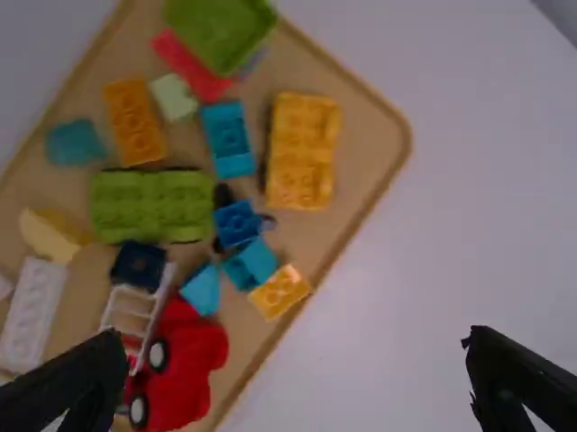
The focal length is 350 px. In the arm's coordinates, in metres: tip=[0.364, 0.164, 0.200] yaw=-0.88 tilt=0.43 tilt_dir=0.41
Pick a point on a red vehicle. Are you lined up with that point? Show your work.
Red vehicle: at (185, 364)
Going straight down, the gripper lands at: (267, 248)
Gap right in the image: about -0.066 m
Gap up in the image: about -0.086 m
Image right, in the arm's axes = (cos(yaw), sin(yaw)) = (cos(-0.88), sin(-0.88)) = (0.637, -0.771)
Image up, in the arm's axes = (-sin(yaw), cos(yaw)) = (0.771, 0.637)
Move = gap right * image right + gap up * image up = -0.066 * (0.637, -0.771) + (-0.086) * (0.771, 0.637) = (-0.108, -0.004) m
Goal = tip + move = (0.364, 0.164) + (-0.108, -0.004) = (0.256, 0.160) m
Length of the move = sqrt((-0.108)^2 + (-0.004)^2) = 0.108 m
Lined up (within 0.02 m)? 0.108 >= 0.02, so no
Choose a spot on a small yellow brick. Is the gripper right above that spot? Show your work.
Small yellow brick: at (280, 290)
Going straight down, the gripper lands at: (267, 248)
Gap right in the image: about 0.011 m
Gap up in the image: about -0.037 m
Image right, in the arm's axes = (cos(yaw), sin(yaw)) = (cos(-0.88), sin(-0.88)) = (0.637, -0.771)
Image up, in the arm's axes = (-sin(yaw), cos(yaw)) = (0.771, 0.637)
Move = gap right * image right + gap up * image up = 0.011 * (0.637, -0.771) + (-0.037) * (0.771, 0.637) = (-0.022, -0.032) m
Goal = tip + move = (0.364, 0.164) + (-0.022, -0.032) = (0.342, 0.132) m
Length of the move = sqrt((-0.022)^2 + (-0.032)^2) = 0.039 m
Lined up (within 0.02 m)? 0.039 >= 0.02, so no
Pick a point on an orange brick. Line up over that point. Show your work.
Orange brick: at (136, 122)
Going straight down, the gripper lands at: (267, 248)
Gap right in the image: about -0.101 m
Gap up in the image: about 0.103 m
Image right, in the arm's axes = (cos(yaw), sin(yaw)) = (cos(-0.88), sin(-0.88)) = (0.637, -0.771)
Image up, in the arm's axes = (-sin(yaw), cos(yaw)) = (0.771, 0.637)
Move = gap right * image right + gap up * image up = -0.101 * (0.637, -0.771) + 0.103 * (0.771, 0.637) = (0.015, 0.143) m
Goal = tip + move = (0.364, 0.164) + (0.015, 0.143) = (0.379, 0.307) m
Length of the move = sqrt(0.015^2 + 0.143^2) = 0.144 m
Lined up already (within 0.02 m)? 0.144 >= 0.02, so no
